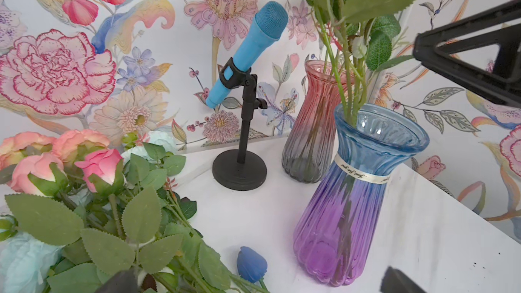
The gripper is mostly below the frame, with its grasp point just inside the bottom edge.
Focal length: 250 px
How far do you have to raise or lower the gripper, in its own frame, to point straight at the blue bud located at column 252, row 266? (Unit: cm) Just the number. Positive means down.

18.9

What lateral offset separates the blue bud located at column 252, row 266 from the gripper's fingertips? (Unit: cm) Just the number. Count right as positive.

-1.0

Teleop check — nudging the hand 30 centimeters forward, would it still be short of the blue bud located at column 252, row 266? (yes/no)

no

